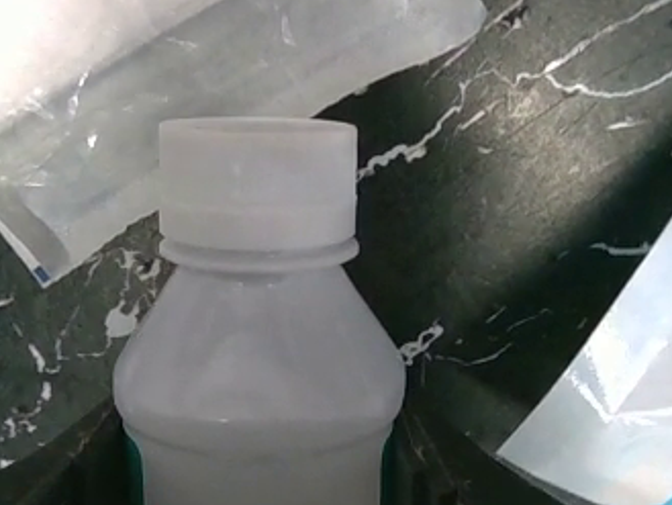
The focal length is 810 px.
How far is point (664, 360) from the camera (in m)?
0.116
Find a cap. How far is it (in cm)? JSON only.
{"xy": [250, 185], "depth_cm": 10.7}
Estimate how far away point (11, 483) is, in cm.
9.6
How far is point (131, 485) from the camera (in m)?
0.124
